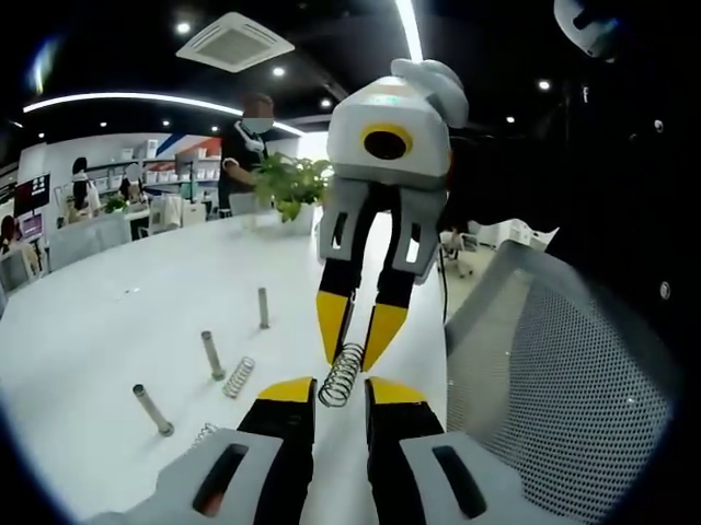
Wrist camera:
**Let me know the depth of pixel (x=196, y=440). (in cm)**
12.3 centimeters.

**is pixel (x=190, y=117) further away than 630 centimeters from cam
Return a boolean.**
False

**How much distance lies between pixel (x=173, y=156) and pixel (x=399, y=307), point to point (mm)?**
4901 millimeters.

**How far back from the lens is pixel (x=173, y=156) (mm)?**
3032 millimeters.

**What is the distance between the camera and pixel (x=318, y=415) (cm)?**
17.9 centimeters.

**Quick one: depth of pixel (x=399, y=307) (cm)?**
13.7 centimeters.

